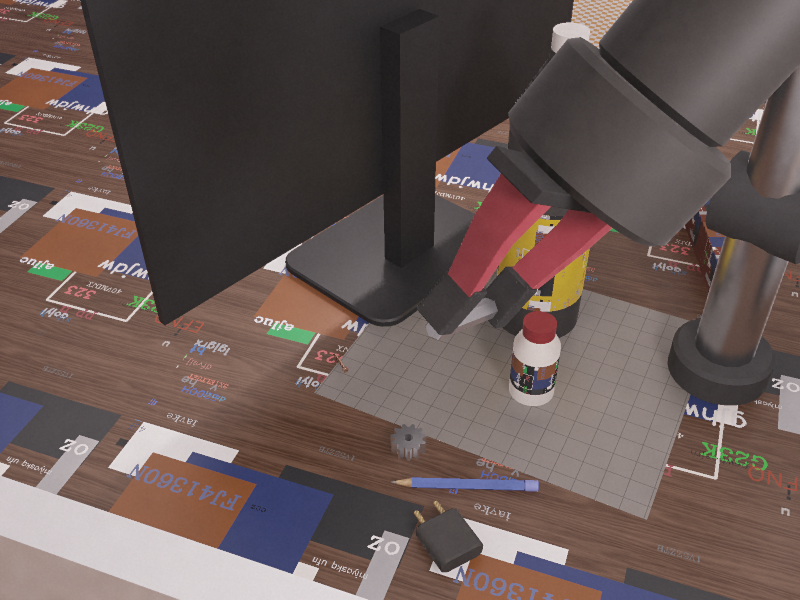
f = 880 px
Depth reading at the pencil at pixel (470, 484)? In centimeters, please.
74.7

Give me the difference in range between the monitor at pixel (306, 135) and the spot at (225, 31), the first being farther. In centimeters, please.
12.0

Find the distance between the plug at pixel (448, 538) and the camera. In centimeters, please.
69.5

Quick one: depth of the bottle at pixel (535, 360)? In centimeters, please.
78.6

Does the spot at (539, 224) appear closer to the camera than the spot at (73, 74) in this picture? Return a boolean.
True

Compared with the spot at (258, 221), is the spot at (699, 55) closer to the camera? Return a boolean.
True

The spot at (400, 319) — depth? In centimeters, please.
90.9

How far does the plug at pixel (448, 538) sit from the bottle at pixel (535, 360)? In centimeters, please.
18.3

